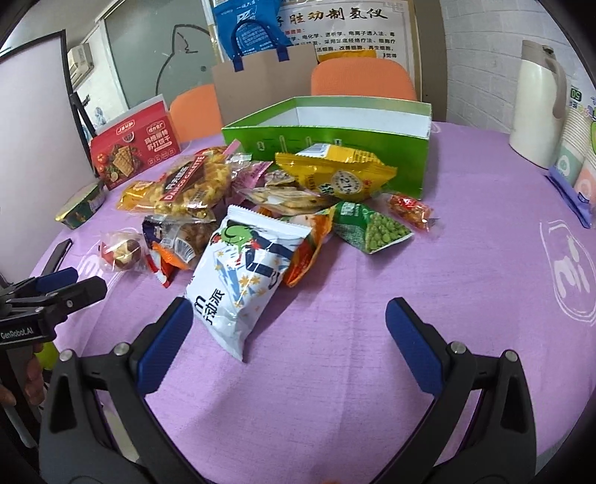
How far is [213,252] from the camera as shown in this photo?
156 mm

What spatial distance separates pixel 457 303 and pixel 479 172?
9.17 inches

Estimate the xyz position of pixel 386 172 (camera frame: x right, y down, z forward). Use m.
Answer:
(0.071, -0.044, 0.148)

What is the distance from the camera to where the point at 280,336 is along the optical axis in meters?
0.143

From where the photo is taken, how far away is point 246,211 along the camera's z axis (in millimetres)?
180

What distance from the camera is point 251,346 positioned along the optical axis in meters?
0.140

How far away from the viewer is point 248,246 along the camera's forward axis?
0.483ft

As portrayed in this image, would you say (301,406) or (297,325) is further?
(297,325)

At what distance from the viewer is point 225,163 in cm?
22.4

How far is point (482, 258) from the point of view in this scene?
14.5 cm

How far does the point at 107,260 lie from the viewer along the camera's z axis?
0.613 ft

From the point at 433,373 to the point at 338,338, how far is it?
8.1 centimetres

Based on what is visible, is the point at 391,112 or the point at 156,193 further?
the point at 391,112

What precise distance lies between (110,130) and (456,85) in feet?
4.048

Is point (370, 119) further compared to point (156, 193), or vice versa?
point (370, 119)

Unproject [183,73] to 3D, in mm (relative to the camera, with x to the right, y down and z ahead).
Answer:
(-604, -926, 980)

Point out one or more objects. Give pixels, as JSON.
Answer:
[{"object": "white jug", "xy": [536, 108]}]

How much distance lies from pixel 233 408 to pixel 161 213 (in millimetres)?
172
